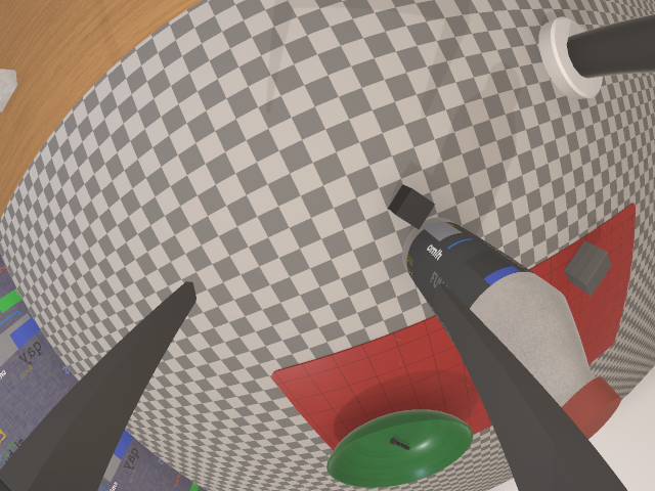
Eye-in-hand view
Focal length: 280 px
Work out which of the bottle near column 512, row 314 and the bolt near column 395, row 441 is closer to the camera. bottle
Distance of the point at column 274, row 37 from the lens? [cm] 17
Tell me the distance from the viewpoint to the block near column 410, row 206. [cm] 19
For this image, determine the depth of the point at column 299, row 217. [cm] 22
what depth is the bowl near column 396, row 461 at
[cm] 32
